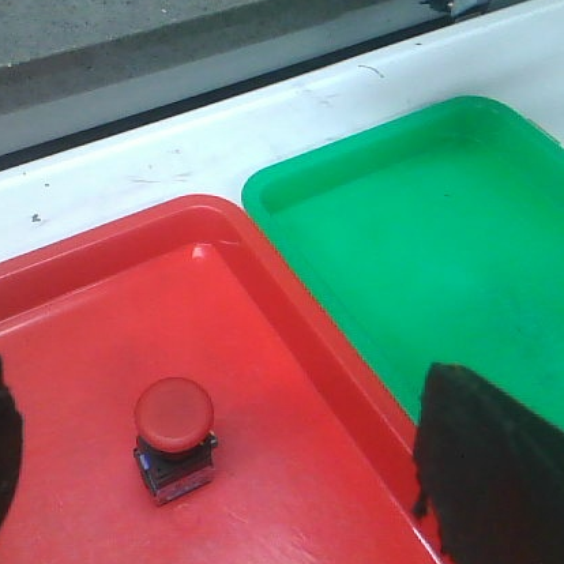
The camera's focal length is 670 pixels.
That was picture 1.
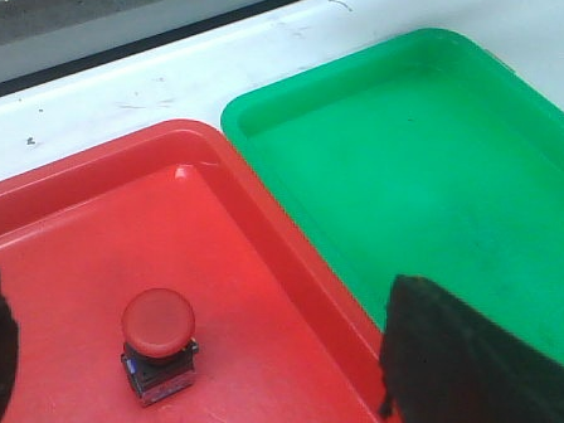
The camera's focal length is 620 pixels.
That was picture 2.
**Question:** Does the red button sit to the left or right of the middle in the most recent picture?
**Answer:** left

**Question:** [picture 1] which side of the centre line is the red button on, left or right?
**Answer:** left

